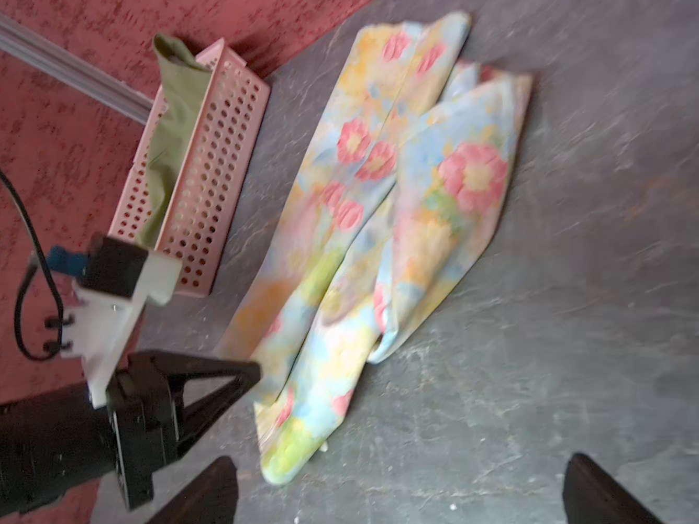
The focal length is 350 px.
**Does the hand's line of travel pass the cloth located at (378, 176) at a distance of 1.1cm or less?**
no

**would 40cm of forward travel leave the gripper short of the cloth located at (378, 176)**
no

